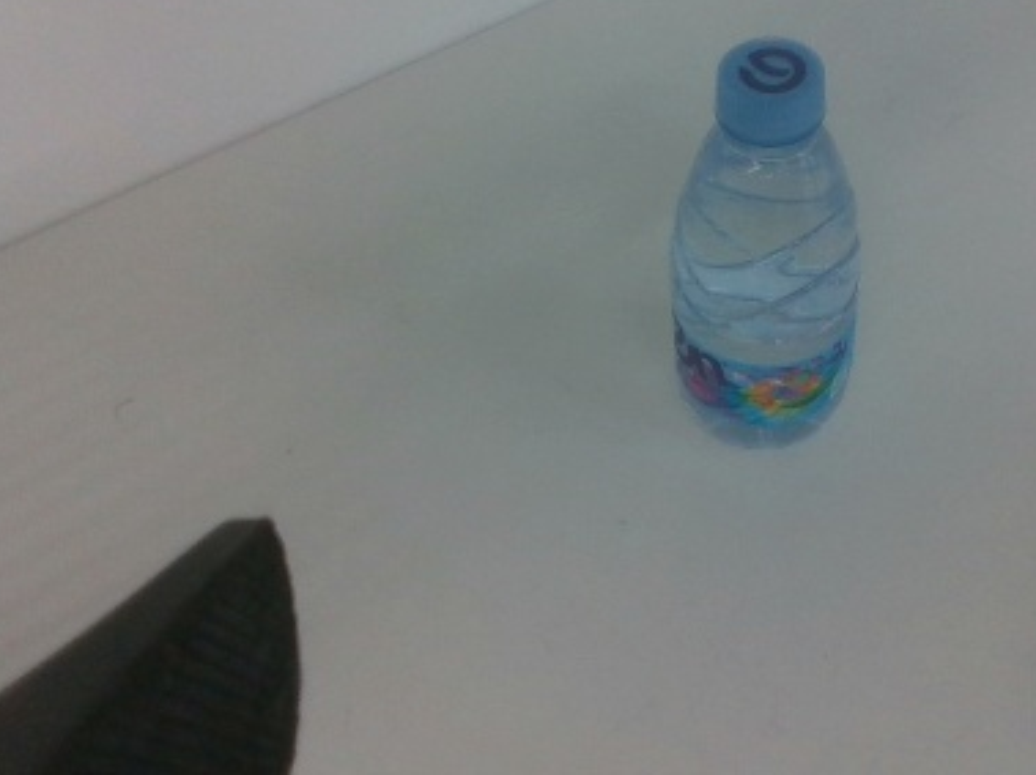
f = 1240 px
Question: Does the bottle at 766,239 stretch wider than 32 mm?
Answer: Yep

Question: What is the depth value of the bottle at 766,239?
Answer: About 14.9 in

